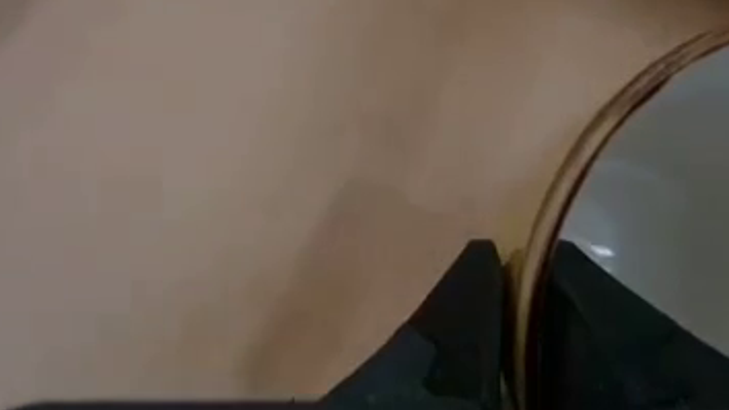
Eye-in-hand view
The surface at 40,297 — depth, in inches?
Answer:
~8.2 inches
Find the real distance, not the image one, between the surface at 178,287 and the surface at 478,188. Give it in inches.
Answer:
~4.1 inches
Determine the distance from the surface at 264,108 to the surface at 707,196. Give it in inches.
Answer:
~6.0 inches
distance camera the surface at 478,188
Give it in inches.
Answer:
~9.5 inches
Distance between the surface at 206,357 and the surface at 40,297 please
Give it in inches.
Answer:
~2.0 inches
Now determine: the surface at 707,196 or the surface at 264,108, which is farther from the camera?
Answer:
the surface at 264,108
